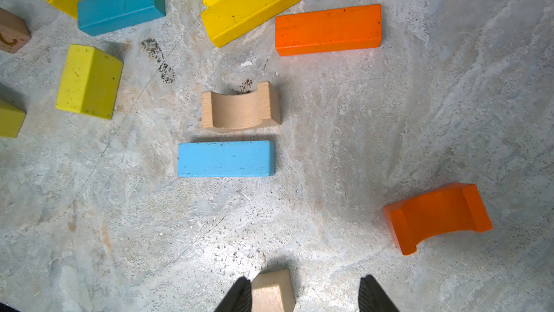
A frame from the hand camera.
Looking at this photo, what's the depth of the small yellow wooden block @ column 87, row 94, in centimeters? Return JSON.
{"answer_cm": 20.8}
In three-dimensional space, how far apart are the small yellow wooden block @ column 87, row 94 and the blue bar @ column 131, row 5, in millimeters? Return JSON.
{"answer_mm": 93}
